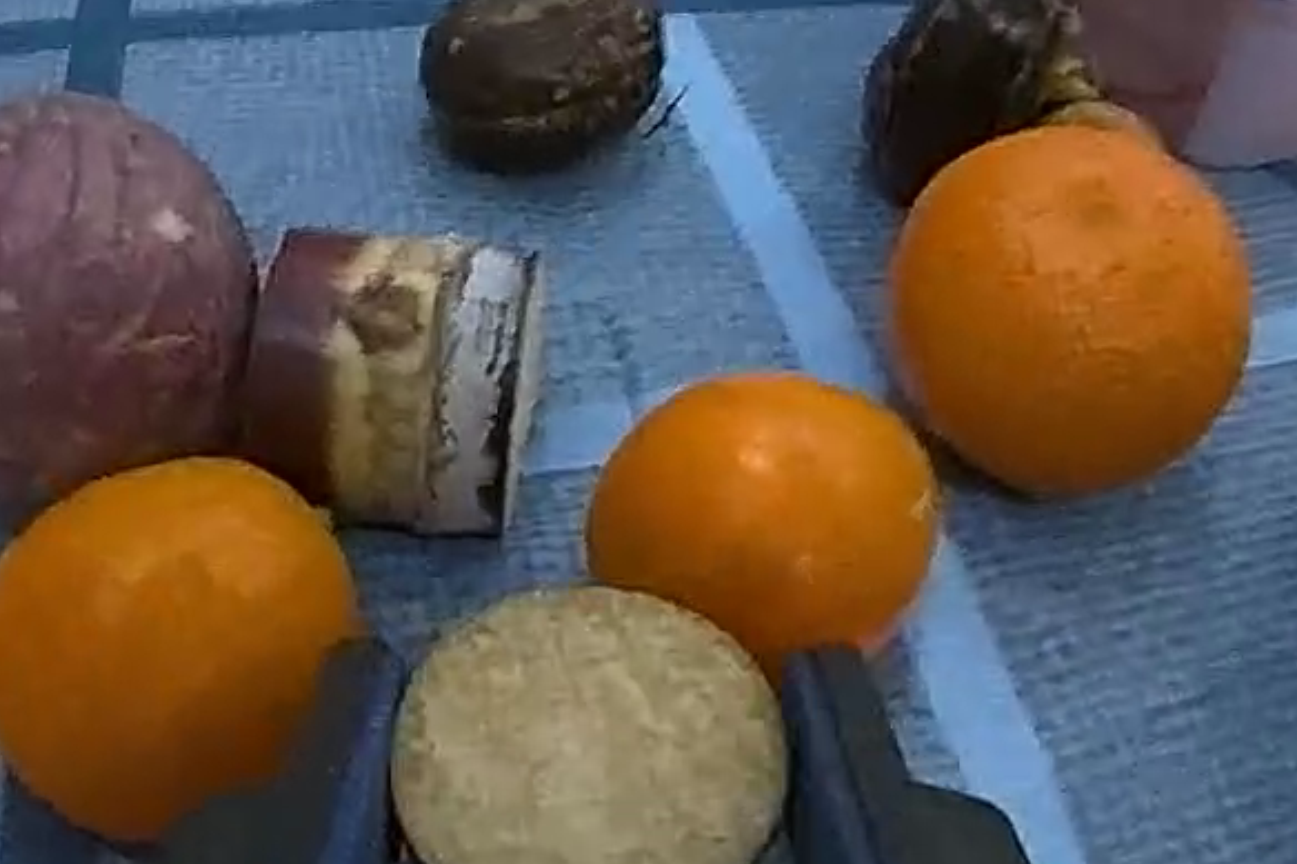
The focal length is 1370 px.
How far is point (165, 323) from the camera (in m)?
0.136
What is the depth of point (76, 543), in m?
0.123
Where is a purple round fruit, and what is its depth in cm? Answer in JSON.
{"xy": [56, 269], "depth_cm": 13.1}
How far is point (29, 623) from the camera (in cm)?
11.9
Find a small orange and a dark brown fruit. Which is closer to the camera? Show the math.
Small orange: pixel (154, 629), depth ≈ 11.9 cm
Dark brown fruit: pixel (549, 58), depth ≈ 20.0 cm
Compare the depths: 11.9 < 20.0
Answer: small orange
